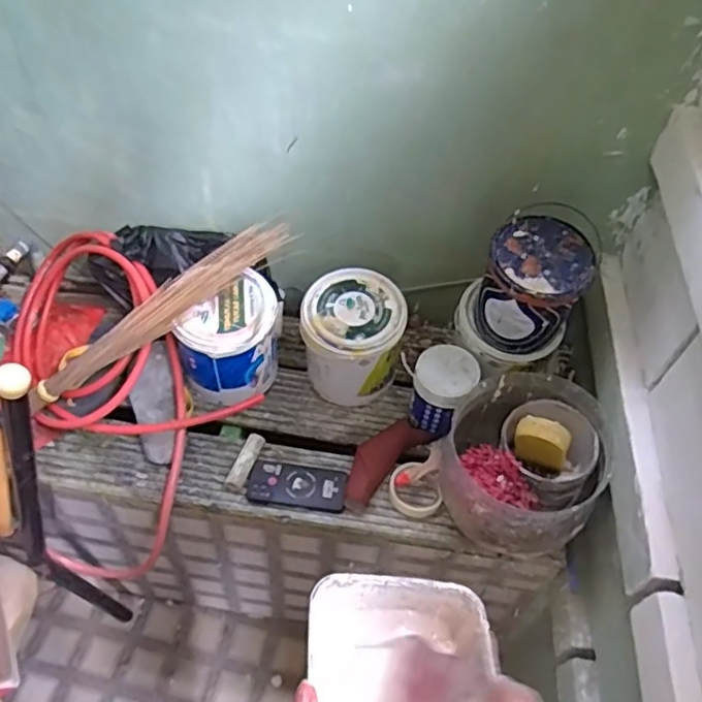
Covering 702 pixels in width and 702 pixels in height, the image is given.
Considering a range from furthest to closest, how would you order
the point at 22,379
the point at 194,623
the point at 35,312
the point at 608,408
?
1. the point at 194,623
2. the point at 35,312
3. the point at 608,408
4. the point at 22,379

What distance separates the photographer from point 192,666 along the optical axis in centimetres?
144.7

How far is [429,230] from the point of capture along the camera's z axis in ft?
3.834

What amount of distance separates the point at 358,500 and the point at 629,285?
0.589 m

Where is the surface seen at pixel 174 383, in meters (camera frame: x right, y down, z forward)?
(-0.325, 0.060, 1.176)

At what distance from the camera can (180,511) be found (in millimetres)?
1102

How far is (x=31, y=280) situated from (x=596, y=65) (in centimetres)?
116.5

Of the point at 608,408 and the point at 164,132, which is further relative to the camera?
the point at 164,132

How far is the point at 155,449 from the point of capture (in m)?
1.126

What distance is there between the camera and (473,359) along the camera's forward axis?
1.101 meters

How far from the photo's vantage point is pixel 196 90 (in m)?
1.017

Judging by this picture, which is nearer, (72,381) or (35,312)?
(72,381)

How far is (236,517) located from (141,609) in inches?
23.32

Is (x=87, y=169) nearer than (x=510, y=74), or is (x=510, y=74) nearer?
(x=510, y=74)

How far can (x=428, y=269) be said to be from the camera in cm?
122.9

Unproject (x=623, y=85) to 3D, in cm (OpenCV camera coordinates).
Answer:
(38.5, -37.7, 90.3)

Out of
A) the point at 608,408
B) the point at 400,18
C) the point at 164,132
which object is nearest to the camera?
the point at 400,18

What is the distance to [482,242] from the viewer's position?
115.9cm

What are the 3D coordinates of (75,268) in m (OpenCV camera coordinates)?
(-0.604, -0.180, 1.399)

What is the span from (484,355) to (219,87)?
0.621 meters

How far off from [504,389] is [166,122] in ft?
2.382

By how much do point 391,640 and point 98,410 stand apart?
85.5 centimetres

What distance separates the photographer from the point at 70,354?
1216 millimetres
